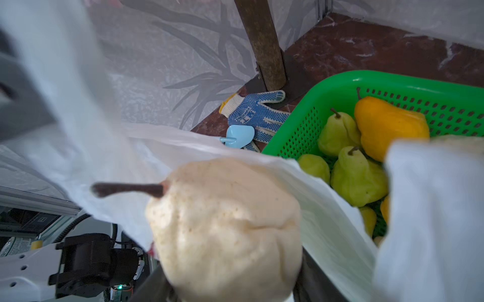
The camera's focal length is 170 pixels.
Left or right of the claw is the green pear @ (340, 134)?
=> right
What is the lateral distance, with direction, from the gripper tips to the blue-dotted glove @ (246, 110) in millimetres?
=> right 22
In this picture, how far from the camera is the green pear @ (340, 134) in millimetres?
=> 253
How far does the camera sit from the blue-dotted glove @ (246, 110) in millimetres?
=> 446
